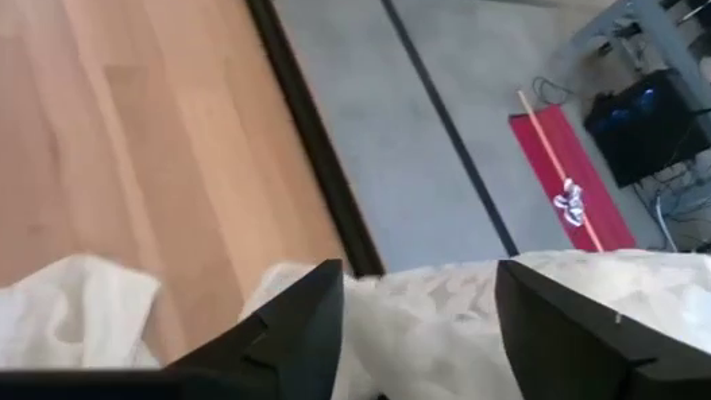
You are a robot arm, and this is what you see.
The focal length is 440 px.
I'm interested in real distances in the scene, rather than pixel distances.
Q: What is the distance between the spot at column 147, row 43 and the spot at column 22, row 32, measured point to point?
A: about 0.086 meters
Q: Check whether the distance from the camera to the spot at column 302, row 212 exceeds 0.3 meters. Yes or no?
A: yes
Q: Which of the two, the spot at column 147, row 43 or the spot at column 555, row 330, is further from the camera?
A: the spot at column 147, row 43
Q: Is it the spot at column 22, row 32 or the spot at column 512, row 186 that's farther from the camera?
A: the spot at column 512, row 186
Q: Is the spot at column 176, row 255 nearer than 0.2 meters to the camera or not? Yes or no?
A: no
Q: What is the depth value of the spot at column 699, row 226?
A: about 2.648 meters
